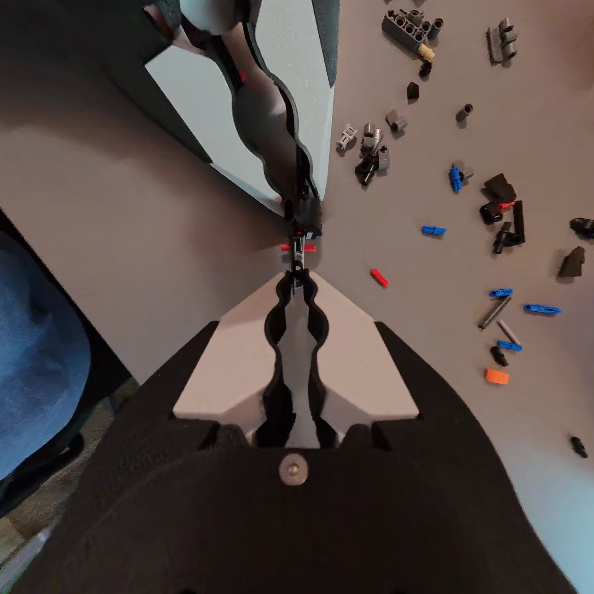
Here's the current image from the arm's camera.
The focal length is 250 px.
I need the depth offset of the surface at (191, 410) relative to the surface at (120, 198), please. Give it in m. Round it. -0.11 meters
